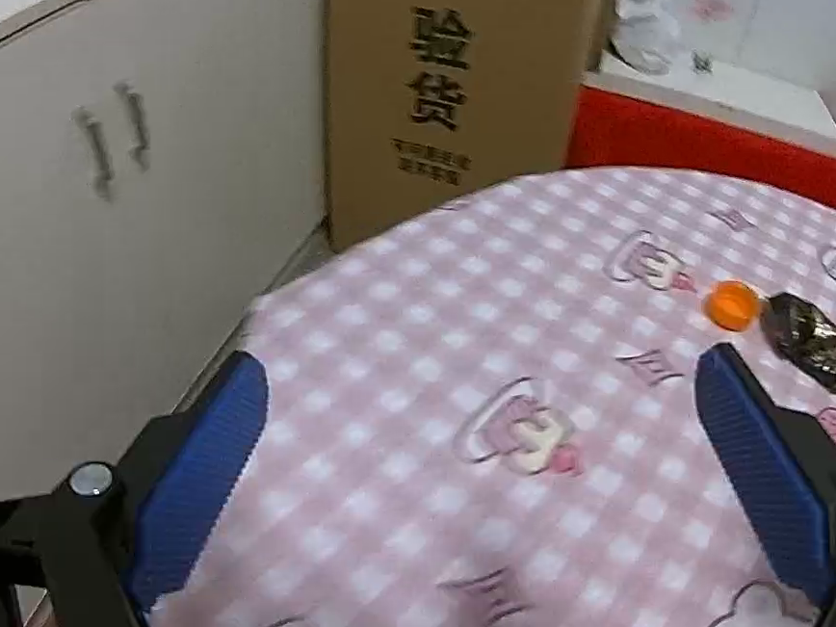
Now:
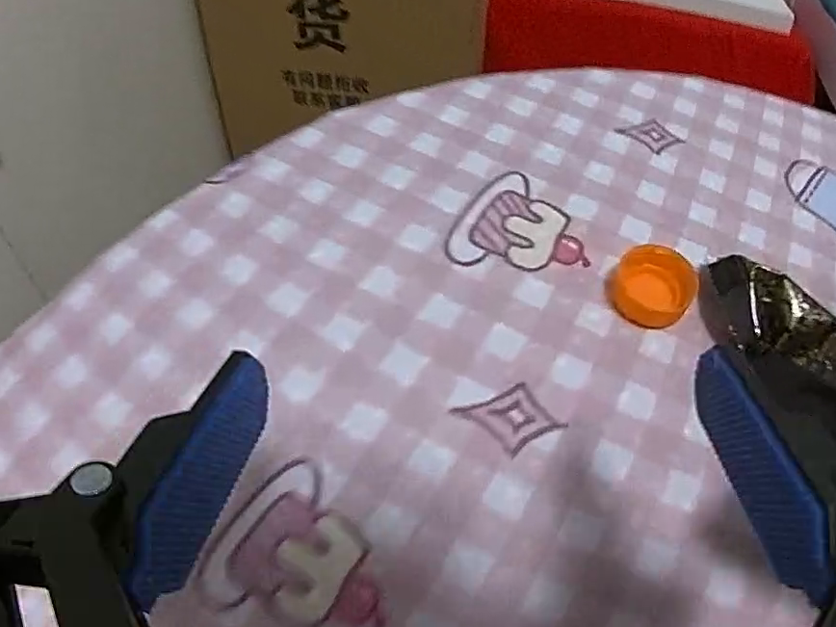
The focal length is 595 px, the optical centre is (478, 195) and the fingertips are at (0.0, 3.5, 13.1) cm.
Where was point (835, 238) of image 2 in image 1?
out of view
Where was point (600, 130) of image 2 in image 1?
[699, 212]
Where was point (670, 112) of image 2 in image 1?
[745, 205]
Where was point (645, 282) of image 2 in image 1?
[728, 304]
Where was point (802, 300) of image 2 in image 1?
[825, 322]
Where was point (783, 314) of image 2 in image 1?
[811, 327]
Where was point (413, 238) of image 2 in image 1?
[587, 261]
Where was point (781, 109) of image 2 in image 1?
[821, 211]
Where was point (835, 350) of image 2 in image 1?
out of view
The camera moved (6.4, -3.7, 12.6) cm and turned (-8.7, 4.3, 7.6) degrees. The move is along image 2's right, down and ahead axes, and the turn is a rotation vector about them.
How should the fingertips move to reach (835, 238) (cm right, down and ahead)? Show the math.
In image 1: out of view, so can't triangulate
Depth by eye ≈ 23.9 cm
Right of the camera ≈ 16.5 cm
Down from the camera ≈ 2.0 cm
Offset = (right, down, depth) − fingertips = (16.5, 2.0, 23.9) − (0.0, 3.5, 13.1) = (16.5, -1.5, 10.8) cm
Between the fingers? no
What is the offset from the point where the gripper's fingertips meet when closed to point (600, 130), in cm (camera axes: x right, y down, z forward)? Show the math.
In image 1: (699, 212)
Lens distortion: too large to triangulate
Depth by eye ≈ 27.9 cm
Right of the camera = (x − centre x) × depth / focal length = (600 − 478) × 27.9 / 595 = 5.7 cm
Down from the camera = (y − centre y) × depth / focal length = (130 − 195) × 27.9 / 595 = -3.0 cm
Offset = (right, down, depth) − fingertips = (5.7, -3.0, 27.9) − (0.0, 3.5, 13.1) = (5.7, -6.5, 14.8) cm
Between the fingers? no
